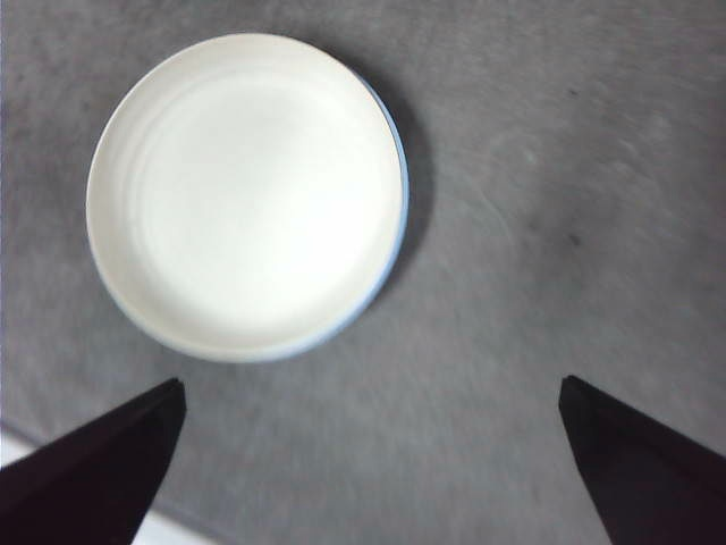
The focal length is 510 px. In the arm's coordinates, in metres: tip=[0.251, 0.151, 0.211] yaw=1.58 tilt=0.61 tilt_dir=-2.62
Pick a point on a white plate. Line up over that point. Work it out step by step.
White plate: at (247, 195)
Going straight down, the gripper lands at: (474, 368)
Offset right in the image ≈ -0.141 m
Offset up in the image ≈ 0.109 m
Image right, in the arm's axes = (cos(yaw), sin(yaw)) = (cos(1.58), sin(1.58)) = (-0.009, 1.000)
Image up, in the arm's axes = (-sin(yaw), cos(yaw)) = (-1.000, -0.009)
Move = offset right * image right + offset up * image up = -0.141 * (-0.009, 1.000) + 0.109 * (-1.000, -0.009) = (-0.108, -0.142) m
Goal = tip + move = (0.251, 0.151) + (-0.108, -0.142) = (0.143, 0.009) m
Length of the move = sqrt((-0.108)^2 + (-0.142)^2) = 0.178 m
Lined up to begin with (within 0.02 m)? 0.178 >= 0.02, so no
